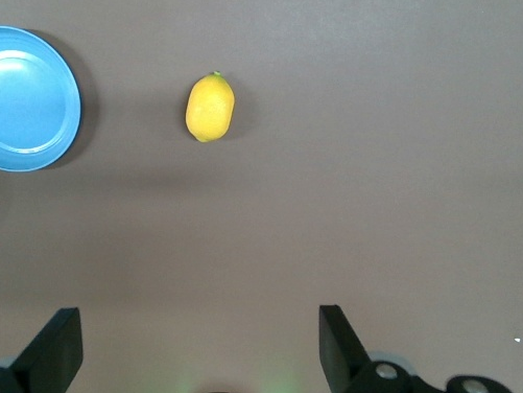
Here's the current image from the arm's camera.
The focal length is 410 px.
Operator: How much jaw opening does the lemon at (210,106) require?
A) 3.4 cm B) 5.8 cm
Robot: B)
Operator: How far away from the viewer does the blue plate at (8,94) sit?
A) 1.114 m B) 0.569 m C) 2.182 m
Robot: B)
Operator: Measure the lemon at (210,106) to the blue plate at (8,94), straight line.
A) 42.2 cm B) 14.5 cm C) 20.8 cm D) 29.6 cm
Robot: D)
